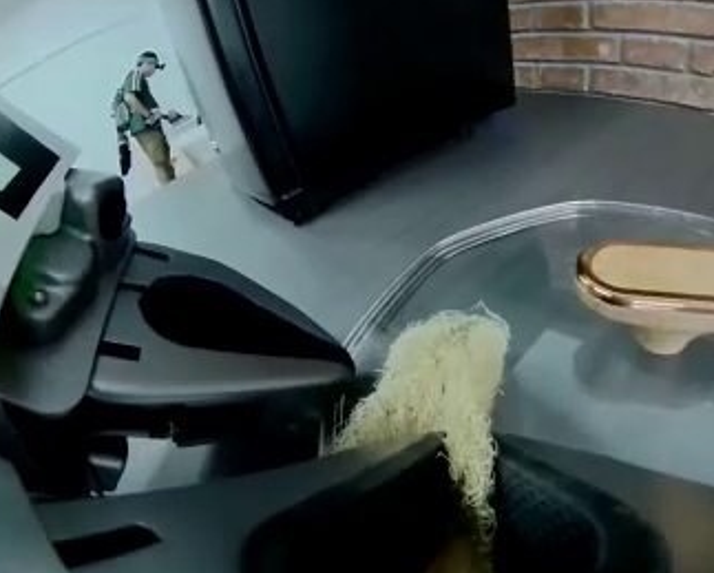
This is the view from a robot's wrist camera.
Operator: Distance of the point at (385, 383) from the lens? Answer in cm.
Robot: 12.8 centimeters
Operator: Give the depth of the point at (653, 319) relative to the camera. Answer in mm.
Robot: 78 millimeters
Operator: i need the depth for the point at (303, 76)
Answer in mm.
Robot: 294 millimeters
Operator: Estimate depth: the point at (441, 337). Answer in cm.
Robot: 12.4 centimeters
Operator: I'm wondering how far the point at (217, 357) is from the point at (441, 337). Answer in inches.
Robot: 3.3 inches
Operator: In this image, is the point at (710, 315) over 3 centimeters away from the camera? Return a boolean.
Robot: True
